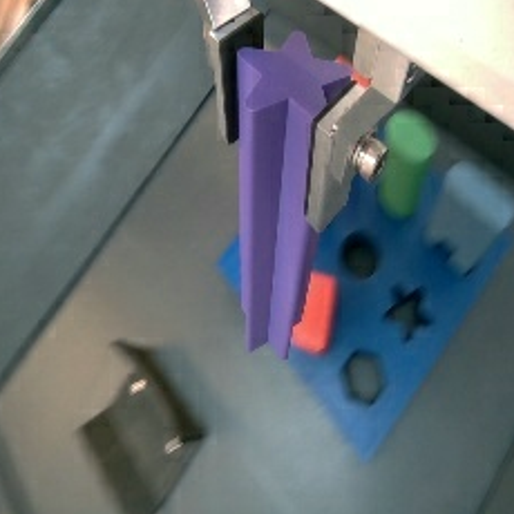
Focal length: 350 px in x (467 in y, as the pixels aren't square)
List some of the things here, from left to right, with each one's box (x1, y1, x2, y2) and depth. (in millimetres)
blue shape sorter board: [219, 174, 510, 460]; 373 mm
red block: [291, 273, 337, 355]; 328 mm
green cylinder: [378, 110, 438, 219]; 299 mm

